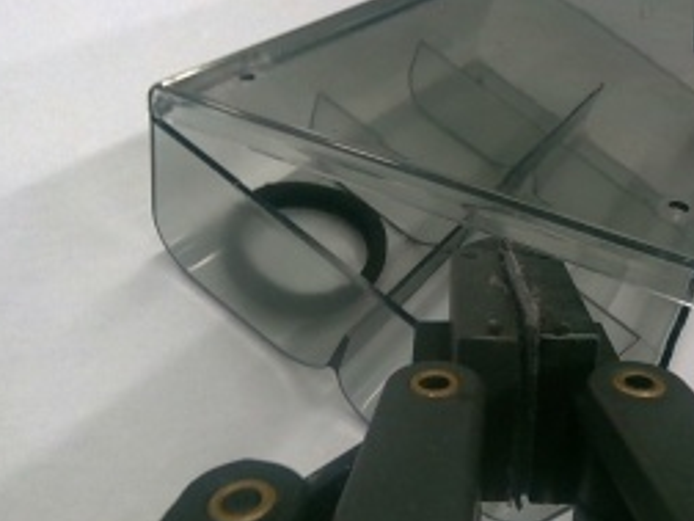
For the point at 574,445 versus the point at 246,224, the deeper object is the point at 246,224.
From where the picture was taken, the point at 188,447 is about 5 inches away.
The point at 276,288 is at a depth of 6 inches.
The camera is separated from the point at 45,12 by 8 inches.
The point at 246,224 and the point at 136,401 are 2 inches apart.
